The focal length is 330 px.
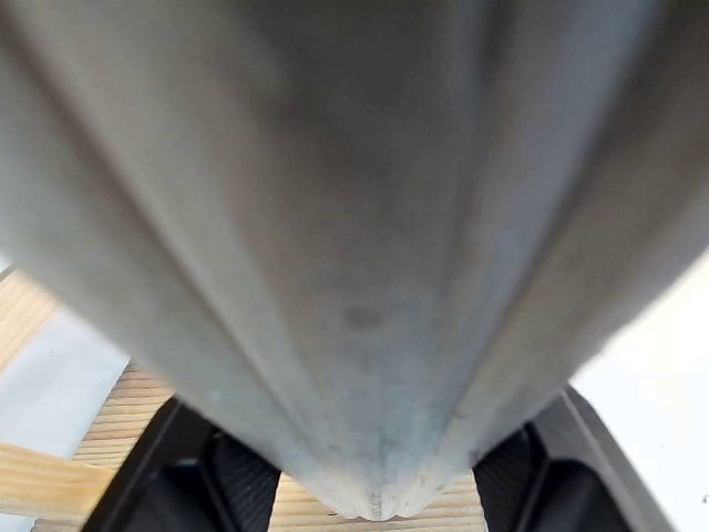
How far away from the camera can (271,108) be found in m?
0.037

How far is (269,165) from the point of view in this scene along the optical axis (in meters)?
0.039

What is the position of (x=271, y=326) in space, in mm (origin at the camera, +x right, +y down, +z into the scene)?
(-14, 6, 49)

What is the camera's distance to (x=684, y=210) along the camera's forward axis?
0.042 metres

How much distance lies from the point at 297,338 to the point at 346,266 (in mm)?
14

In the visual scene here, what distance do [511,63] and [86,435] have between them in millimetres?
256

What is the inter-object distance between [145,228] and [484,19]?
4.6 centimetres

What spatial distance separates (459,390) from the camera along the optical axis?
55 mm

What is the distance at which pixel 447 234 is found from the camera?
0.041m

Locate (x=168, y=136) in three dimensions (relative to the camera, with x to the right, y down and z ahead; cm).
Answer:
(-2.3, -1.7, 3.9)

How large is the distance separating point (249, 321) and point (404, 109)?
34mm

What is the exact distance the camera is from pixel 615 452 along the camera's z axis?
0.173 ft

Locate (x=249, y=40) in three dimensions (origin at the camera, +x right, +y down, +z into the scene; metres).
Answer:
(-0.012, -0.026, 0.035)

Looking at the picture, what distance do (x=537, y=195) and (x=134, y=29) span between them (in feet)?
0.162

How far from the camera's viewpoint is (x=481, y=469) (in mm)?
73

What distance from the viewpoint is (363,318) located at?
0.047 meters

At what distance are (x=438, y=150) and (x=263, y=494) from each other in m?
0.072

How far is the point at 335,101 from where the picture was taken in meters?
0.036
